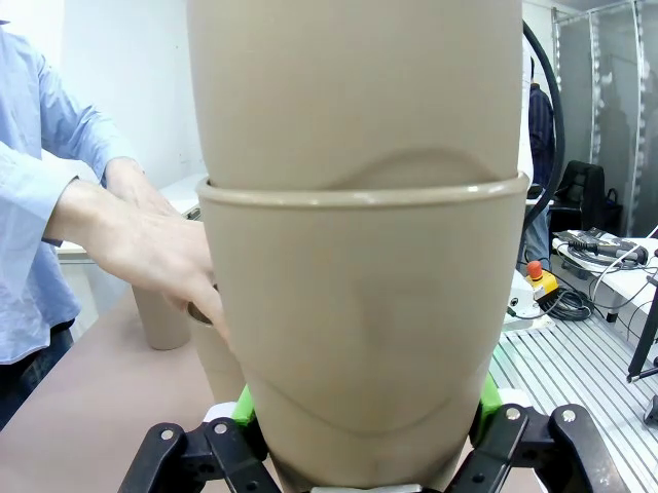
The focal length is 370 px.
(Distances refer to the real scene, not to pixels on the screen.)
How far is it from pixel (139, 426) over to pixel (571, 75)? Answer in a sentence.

The distance from pixel (139, 426) to pixel (571, 75) is 4.108 m.

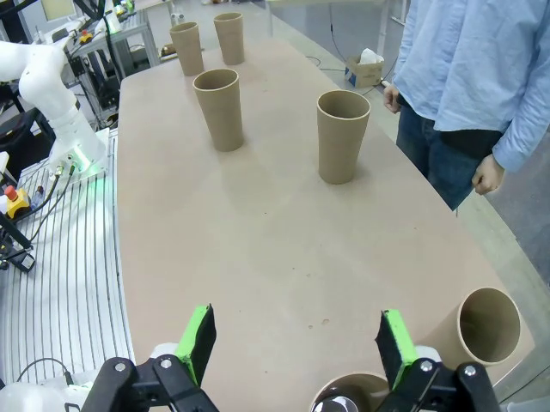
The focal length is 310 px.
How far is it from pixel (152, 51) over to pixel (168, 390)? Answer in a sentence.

The distance from pixel (152, 51) to pixel (168, 390) is 2.594 m.

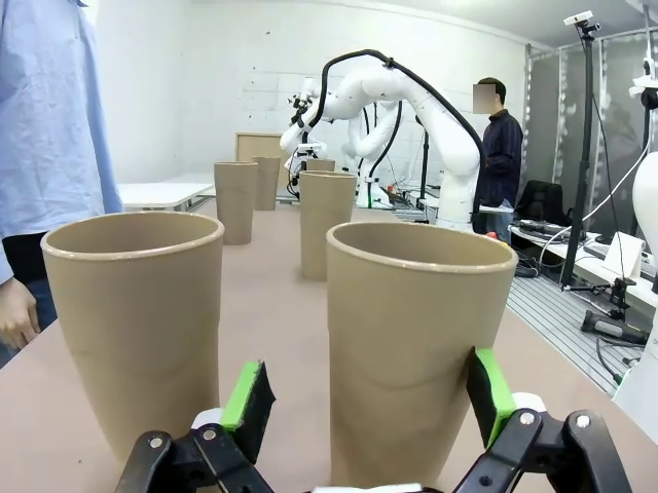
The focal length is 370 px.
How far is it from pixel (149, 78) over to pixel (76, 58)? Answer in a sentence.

The distance from pixel (149, 78) to pixel (76, 58) is 2.312 m.

